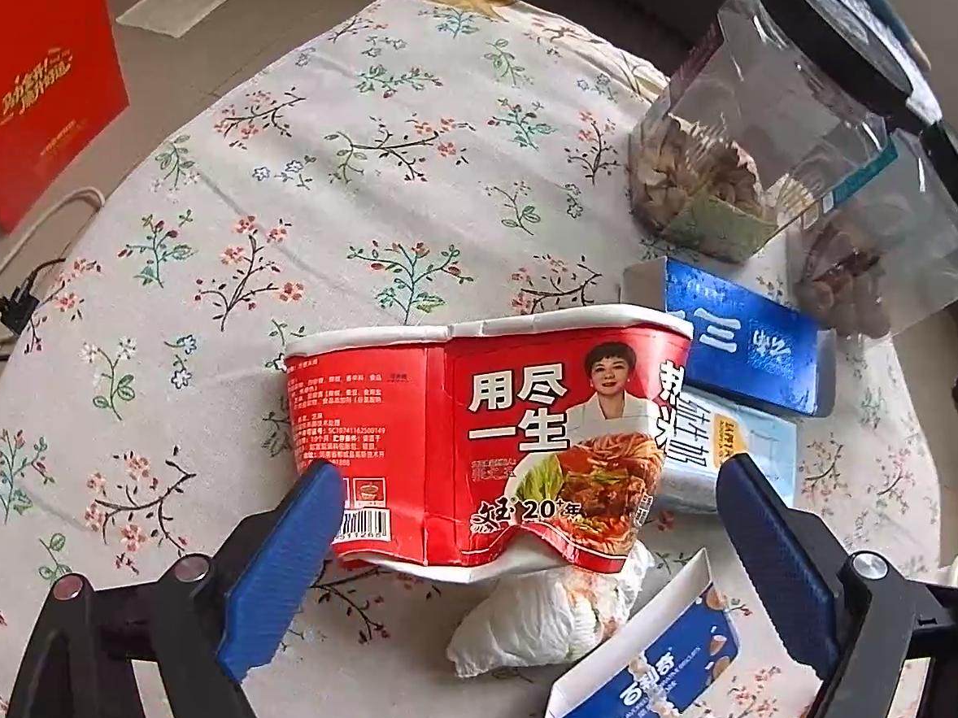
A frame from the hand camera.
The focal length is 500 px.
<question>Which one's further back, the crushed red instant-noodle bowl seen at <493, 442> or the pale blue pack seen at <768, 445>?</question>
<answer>the pale blue pack</answer>
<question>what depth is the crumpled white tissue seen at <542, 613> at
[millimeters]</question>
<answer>162 mm</answer>
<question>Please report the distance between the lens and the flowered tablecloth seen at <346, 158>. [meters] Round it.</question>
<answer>0.24 m</answer>
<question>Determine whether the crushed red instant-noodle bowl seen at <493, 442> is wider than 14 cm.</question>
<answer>nope</answer>
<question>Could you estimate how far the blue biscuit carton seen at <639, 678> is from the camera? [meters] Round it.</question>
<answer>0.16 m</answer>
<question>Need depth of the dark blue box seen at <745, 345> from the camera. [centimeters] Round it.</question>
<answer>23 cm</answer>
